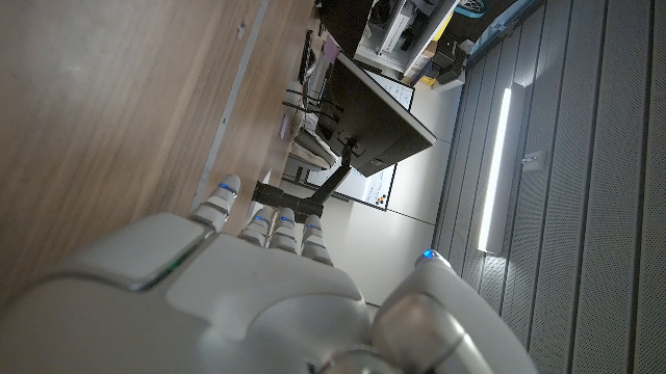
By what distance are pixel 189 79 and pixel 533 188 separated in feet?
6.528

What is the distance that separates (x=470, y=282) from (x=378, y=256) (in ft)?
2.705

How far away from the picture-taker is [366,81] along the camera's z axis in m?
0.663

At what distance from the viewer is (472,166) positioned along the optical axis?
2.147 m

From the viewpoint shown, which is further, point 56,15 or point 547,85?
point 547,85

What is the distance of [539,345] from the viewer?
123.7 centimetres

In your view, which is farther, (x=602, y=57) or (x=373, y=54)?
(x=373, y=54)

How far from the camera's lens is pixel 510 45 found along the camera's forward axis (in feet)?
6.860

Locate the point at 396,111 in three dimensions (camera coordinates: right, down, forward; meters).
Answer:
(0.200, -0.219, 0.673)

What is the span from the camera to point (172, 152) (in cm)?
18.0

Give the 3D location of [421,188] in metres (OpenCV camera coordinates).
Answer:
(1.009, -0.041, 2.488)

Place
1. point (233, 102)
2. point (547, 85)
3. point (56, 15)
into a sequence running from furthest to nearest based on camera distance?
point (547, 85), point (233, 102), point (56, 15)

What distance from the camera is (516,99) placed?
1773 millimetres

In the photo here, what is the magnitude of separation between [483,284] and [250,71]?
2028mm

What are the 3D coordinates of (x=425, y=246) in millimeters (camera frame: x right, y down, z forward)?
(1019, 528, 2431)

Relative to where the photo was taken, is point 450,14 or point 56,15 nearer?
point 56,15

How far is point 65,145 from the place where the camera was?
3.94 inches

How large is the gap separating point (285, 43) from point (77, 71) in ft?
1.331

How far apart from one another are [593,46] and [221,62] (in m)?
2.192

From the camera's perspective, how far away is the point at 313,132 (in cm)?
157.2

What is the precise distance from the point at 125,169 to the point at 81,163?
2.8cm

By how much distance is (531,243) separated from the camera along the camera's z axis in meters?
1.441

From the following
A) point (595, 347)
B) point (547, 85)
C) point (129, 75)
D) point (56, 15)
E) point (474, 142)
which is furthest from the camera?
point (474, 142)
